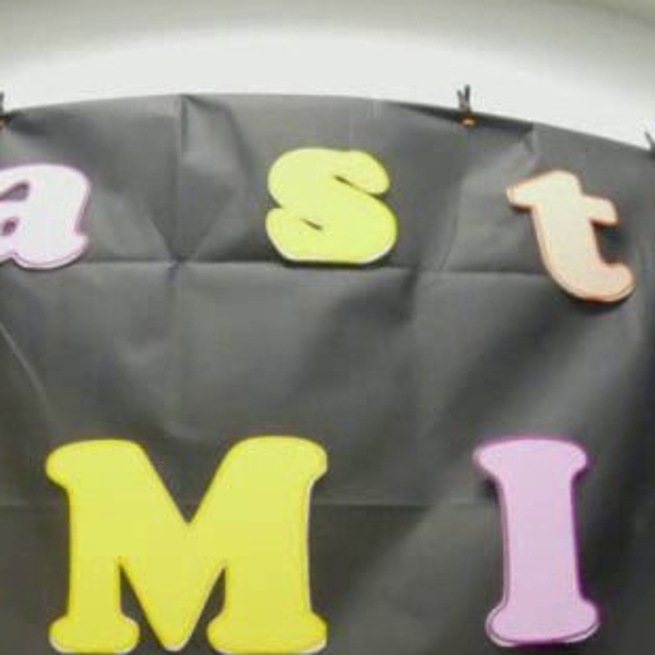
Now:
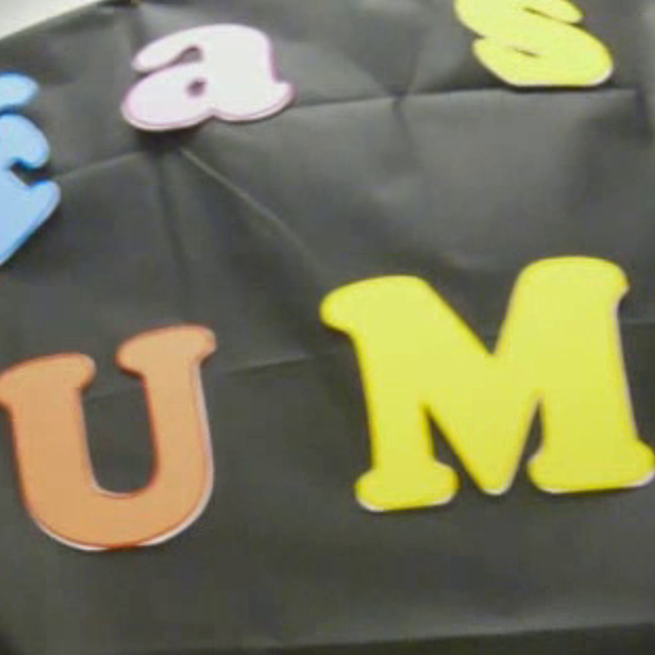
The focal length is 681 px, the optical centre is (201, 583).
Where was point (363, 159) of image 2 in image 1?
[124, 321]
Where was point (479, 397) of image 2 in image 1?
[169, 560]
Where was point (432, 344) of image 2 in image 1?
[136, 508]
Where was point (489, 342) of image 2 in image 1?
[188, 511]
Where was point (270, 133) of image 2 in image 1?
[53, 284]
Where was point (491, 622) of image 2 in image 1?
out of view
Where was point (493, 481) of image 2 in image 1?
[173, 638]
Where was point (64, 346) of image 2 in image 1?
out of view
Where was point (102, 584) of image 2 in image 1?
out of view
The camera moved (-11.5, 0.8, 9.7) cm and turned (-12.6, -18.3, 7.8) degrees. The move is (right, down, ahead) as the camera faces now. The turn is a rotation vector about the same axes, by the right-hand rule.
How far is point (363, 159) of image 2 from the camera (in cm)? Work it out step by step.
Same point in image 1: (124, 321)
Lens distortion: too large to triangulate
Depth by eye ≈ 66.6 cm
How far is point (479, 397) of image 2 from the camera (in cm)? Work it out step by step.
Same point in image 1: (169, 560)
Lens distortion: too large to triangulate
Depth by eye ≈ 70.8 cm
